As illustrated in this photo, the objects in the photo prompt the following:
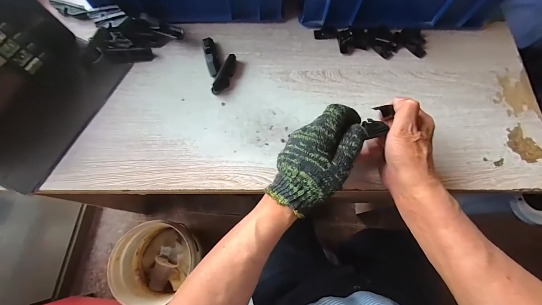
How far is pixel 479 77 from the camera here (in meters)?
0.422

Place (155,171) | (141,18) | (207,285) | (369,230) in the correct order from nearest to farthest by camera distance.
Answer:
(207,285), (155,171), (141,18), (369,230)

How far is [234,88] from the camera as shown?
16.19 inches

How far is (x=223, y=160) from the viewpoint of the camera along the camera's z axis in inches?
14.87

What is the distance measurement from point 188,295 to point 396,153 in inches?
11.68

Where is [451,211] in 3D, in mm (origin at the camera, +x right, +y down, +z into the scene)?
(199, 65, 280)

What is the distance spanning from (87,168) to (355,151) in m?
0.377

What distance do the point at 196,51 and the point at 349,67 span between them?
262mm

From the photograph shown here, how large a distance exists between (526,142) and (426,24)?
0.250 metres

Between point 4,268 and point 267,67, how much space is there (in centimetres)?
111.9

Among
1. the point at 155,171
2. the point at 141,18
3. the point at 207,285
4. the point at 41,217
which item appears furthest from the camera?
the point at 41,217

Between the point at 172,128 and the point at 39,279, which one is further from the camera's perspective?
the point at 39,279

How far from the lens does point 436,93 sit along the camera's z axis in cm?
41.4

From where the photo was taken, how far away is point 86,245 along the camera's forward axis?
3.315 feet

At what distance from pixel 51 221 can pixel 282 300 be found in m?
1.109

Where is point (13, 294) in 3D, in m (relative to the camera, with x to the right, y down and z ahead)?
(-0.914, 0.503, 0.895)

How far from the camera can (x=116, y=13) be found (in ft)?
1.305

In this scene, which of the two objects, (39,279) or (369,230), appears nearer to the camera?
(369,230)

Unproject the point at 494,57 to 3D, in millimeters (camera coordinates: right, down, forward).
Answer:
(387, -164, 438)

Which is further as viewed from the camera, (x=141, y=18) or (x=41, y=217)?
(x=41, y=217)

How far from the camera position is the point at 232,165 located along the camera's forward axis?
0.376 m

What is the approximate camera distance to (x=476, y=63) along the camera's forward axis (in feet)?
1.424

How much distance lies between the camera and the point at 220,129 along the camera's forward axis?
1.291ft
